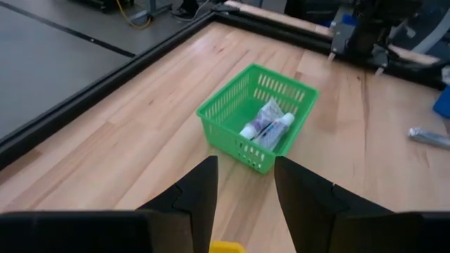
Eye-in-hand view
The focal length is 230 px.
The Euclidean distance from the gripper fingertips to the green basket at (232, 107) is 0.233 m.
